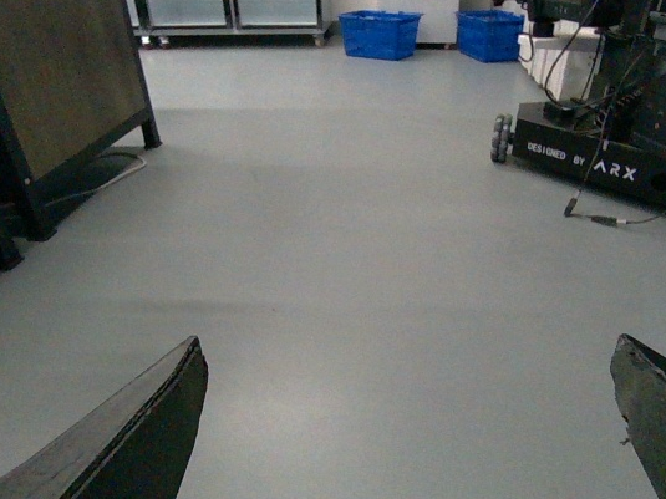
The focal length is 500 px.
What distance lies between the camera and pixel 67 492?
67 millimetres

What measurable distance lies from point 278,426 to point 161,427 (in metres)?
0.763

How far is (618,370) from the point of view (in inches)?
3.71

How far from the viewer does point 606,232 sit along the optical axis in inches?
49.17

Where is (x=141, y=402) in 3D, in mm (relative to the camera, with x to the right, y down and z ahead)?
(-29, 24, 78)

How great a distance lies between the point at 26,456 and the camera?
6.6 centimetres

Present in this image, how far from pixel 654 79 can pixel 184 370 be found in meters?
1.383

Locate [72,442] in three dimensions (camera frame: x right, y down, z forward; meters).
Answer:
(-0.034, 0.025, 0.067)

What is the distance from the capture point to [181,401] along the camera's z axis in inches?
3.50

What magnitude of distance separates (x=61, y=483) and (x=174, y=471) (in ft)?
0.088

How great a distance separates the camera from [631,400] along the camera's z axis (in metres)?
0.088

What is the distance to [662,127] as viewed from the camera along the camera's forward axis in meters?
1.138

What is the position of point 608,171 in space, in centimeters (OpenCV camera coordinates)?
(75.5, -21.5, 131.3)

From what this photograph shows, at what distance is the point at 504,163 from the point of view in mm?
1646

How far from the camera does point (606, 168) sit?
1313mm
